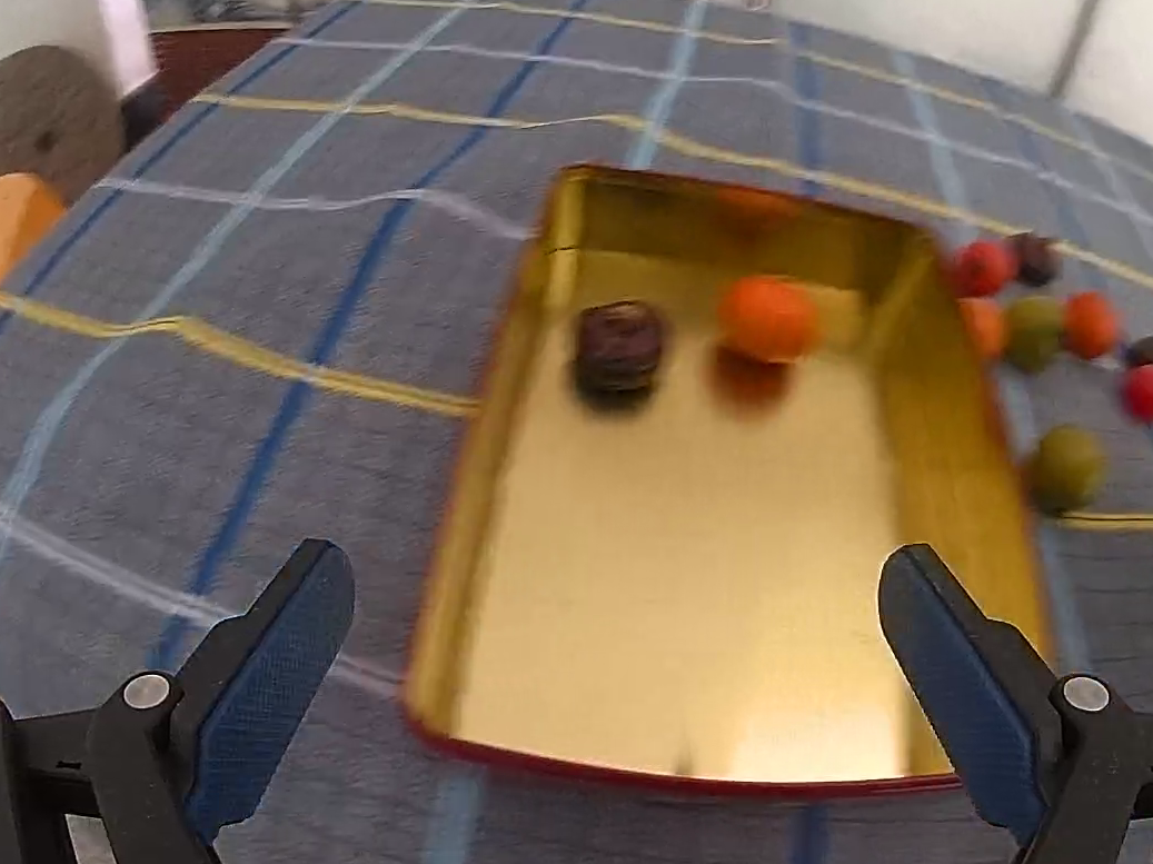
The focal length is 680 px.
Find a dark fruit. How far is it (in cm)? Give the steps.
Pixel: (620, 347)
Edges: (619, 301), (619, 397)
Span in pixels = 397 − 301 = 96 px
Actual span ≈ 3.7 cm
Distance from the camera = focal length × actual span ÷ span in pixels = 680 × 3.7 ÷ 96 = 26.2 cm
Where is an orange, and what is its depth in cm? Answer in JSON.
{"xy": [766, 318], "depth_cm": 26.3}
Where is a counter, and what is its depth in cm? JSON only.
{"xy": [222, 267], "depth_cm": 29.3}
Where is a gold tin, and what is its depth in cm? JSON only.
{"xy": [723, 602], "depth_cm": 21.5}
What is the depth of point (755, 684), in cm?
19.7
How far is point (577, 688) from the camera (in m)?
0.192
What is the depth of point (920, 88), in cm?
53.9
